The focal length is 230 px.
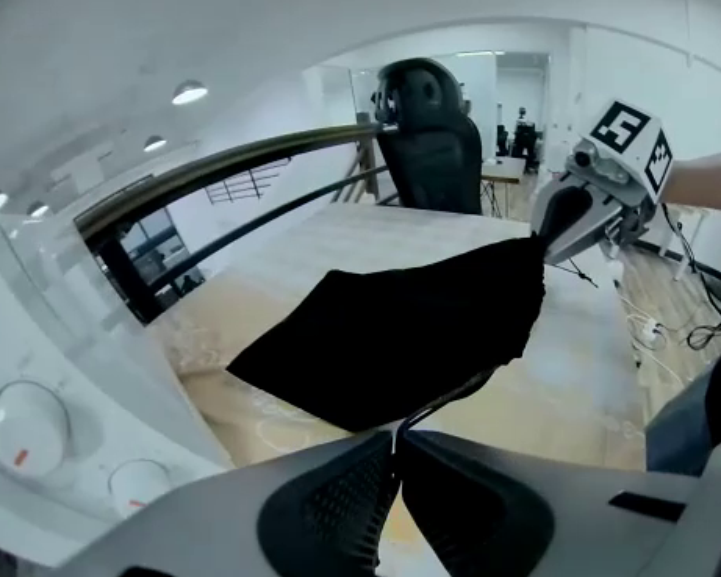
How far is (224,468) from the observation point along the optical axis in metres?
0.15

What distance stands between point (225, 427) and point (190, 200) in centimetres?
698.2

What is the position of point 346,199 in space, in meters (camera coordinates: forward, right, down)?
(3.026, -0.195, -1.157)

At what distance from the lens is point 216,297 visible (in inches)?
18.01

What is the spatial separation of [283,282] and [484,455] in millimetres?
436

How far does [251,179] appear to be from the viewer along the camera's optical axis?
188.18 inches

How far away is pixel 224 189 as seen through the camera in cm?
527.5

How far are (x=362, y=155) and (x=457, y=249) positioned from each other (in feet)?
10.22

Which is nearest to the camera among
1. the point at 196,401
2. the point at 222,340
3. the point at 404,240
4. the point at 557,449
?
the point at 557,449

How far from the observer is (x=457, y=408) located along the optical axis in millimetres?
191

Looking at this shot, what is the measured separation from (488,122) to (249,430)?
4926mm

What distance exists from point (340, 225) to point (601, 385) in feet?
2.09

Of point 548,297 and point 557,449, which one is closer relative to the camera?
point 557,449

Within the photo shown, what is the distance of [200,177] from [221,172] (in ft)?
0.21

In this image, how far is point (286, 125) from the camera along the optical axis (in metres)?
3.79

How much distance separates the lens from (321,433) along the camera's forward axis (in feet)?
0.64

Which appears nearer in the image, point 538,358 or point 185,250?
point 538,358

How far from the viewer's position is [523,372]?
0.20m

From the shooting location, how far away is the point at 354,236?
563mm

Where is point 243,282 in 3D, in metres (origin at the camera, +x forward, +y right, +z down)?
(0.488, -0.250, -0.017)

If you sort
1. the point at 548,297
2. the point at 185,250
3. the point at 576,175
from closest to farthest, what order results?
the point at 576,175, the point at 548,297, the point at 185,250

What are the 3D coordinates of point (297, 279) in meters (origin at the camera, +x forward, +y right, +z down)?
(0.447, -0.118, -0.019)

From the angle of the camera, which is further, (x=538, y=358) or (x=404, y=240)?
(x=404, y=240)
